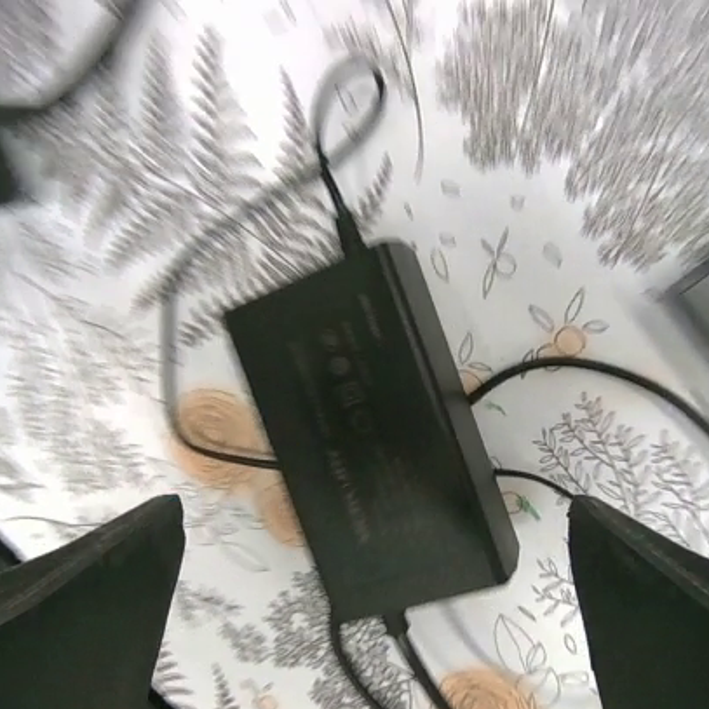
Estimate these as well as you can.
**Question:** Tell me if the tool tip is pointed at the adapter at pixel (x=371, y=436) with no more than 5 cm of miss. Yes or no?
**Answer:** yes

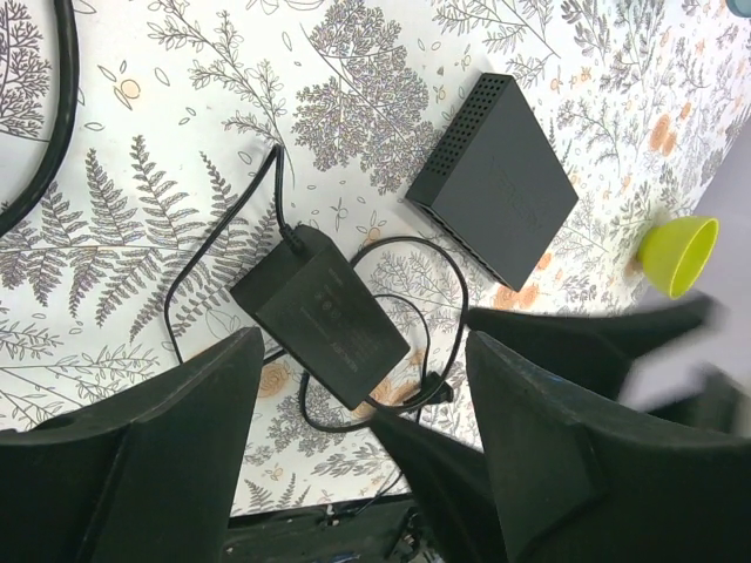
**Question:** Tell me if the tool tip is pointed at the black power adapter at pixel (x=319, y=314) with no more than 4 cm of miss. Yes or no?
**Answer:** no

